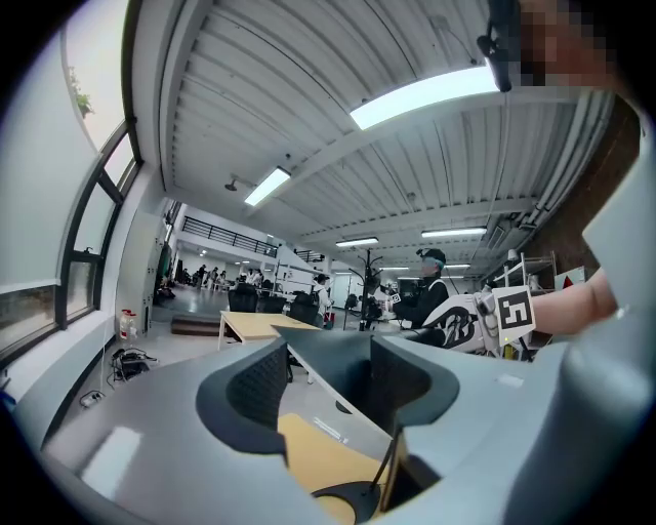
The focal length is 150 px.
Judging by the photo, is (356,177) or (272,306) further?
(272,306)

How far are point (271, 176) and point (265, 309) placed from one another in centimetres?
271.9

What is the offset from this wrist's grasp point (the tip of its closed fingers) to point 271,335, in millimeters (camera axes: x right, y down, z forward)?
(-531, 638, 1219)

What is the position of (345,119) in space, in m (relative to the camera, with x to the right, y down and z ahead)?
(0.194, -1.439, 1.208)

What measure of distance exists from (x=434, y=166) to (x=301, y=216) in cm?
277.6

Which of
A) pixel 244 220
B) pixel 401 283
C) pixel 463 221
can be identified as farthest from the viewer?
pixel 401 283

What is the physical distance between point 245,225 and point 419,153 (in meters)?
3.916

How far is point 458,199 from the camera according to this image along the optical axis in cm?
195.1

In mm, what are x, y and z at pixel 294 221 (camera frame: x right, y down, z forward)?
(-816, -1044, 3824)

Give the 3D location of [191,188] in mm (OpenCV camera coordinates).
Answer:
(-2836, -1566, 2419)

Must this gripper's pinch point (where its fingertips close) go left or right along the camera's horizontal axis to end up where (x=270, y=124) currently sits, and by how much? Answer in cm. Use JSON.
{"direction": "left", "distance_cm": 62.9}

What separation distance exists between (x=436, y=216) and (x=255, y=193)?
119.28 inches

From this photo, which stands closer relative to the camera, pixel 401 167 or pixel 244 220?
pixel 401 167

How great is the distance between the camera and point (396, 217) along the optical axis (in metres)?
2.868

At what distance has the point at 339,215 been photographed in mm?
3278

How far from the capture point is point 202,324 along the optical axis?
2.508m

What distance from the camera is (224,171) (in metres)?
2.045

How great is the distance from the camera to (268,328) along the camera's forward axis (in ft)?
4.965

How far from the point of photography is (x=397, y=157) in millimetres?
1564

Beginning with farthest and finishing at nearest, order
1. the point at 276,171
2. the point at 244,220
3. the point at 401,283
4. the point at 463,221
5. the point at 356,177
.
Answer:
the point at 401,283, the point at 244,220, the point at 463,221, the point at 356,177, the point at 276,171

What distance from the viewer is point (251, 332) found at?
1276mm

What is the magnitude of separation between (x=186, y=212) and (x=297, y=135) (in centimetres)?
500.8

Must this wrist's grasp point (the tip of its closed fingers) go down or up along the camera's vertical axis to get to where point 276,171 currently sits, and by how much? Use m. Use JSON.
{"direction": "up", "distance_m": 1.118}

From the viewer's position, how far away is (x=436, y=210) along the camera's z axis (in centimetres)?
235.2

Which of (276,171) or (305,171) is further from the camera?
(305,171)

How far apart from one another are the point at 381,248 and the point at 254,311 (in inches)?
148.48

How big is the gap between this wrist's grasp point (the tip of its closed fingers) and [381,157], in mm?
2127
